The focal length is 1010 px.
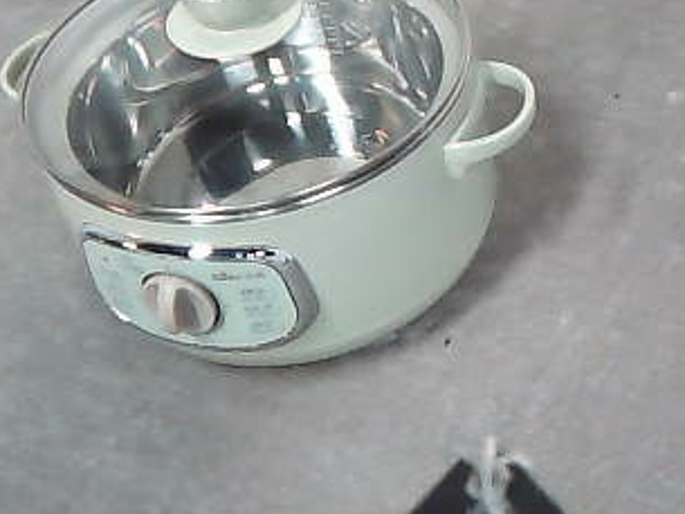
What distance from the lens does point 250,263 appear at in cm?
49.4

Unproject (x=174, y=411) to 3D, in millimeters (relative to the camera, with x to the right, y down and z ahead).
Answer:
(-92, 86, 580)

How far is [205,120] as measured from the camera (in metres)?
0.63

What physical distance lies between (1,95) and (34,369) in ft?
0.88

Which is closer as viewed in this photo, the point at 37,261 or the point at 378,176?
the point at 378,176

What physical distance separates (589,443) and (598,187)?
0.19 m

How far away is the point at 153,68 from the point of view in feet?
1.99

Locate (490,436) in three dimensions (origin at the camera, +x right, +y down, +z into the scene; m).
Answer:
(0.078, 0.095, 0.527)

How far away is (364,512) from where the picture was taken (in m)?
0.51

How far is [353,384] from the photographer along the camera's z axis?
1.861 ft

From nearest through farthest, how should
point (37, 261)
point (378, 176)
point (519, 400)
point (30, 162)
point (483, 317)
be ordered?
point (378, 176)
point (519, 400)
point (483, 317)
point (37, 261)
point (30, 162)

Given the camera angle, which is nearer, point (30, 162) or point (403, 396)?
point (403, 396)

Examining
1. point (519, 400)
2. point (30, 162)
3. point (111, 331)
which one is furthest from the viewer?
point (30, 162)

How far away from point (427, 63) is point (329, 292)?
14.5 cm

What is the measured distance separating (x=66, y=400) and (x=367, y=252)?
206 mm

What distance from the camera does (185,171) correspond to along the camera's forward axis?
2.081 ft

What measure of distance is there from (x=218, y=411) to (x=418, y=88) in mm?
214

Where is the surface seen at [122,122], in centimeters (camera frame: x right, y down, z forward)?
(-12.2, -7.6, 60.3)

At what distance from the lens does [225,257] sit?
1.621 ft

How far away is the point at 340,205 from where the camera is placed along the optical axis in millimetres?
486

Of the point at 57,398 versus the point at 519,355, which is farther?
the point at 57,398

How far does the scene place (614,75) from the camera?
0.69m

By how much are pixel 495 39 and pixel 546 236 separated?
200 mm
